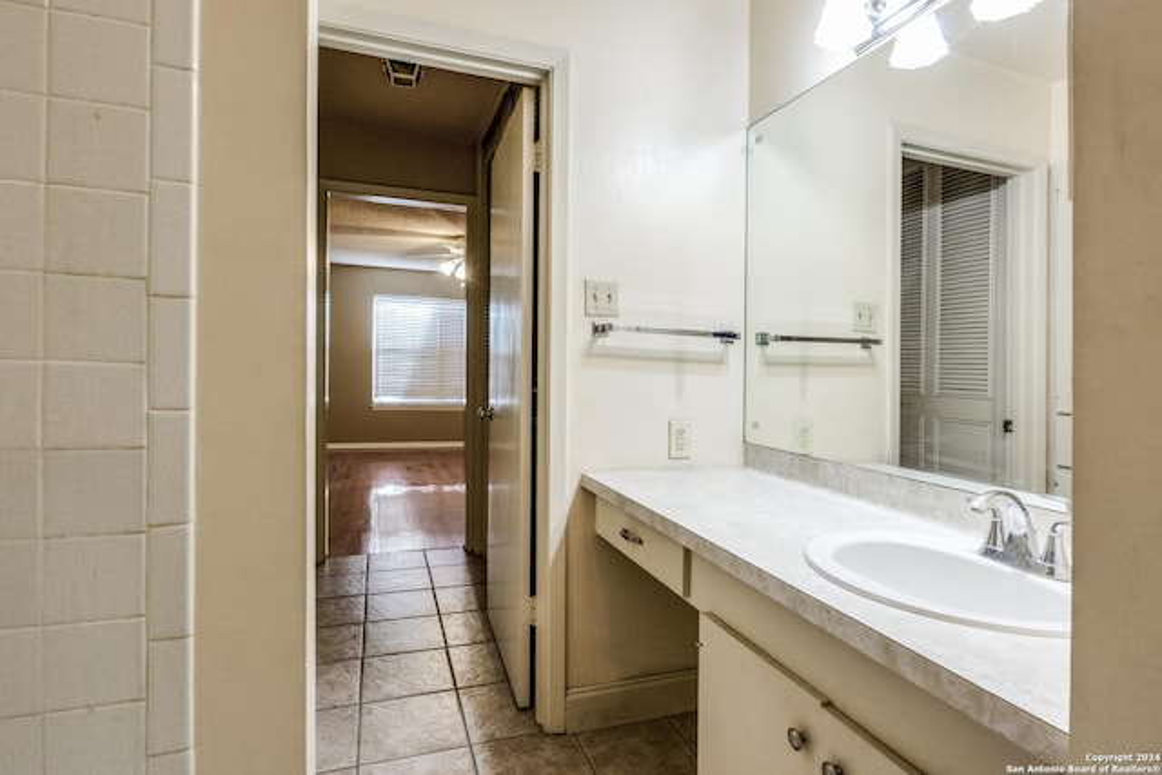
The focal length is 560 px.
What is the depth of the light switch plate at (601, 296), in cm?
172.5
